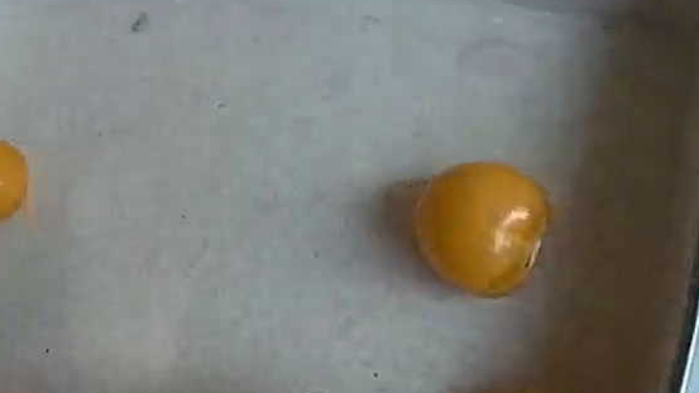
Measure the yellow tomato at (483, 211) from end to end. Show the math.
True size ≈ 2.3 cm
Opposite edges: (456, 285), (501, 164)
Size in pixels = √((501 − 456)² + (285 − 164)²) = 129 px
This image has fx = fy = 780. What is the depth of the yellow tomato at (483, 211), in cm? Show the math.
Depth = focal length × true size / size in pixels = 780 × 2.3 / 129 = 13.9 cm
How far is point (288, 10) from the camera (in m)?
0.175
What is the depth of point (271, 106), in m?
0.171
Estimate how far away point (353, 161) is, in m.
0.163
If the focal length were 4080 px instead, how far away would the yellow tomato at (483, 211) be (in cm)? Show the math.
Depth = focal length × true size / size in pixels = 4080 × 2.3 / 129 = 72.7 cm
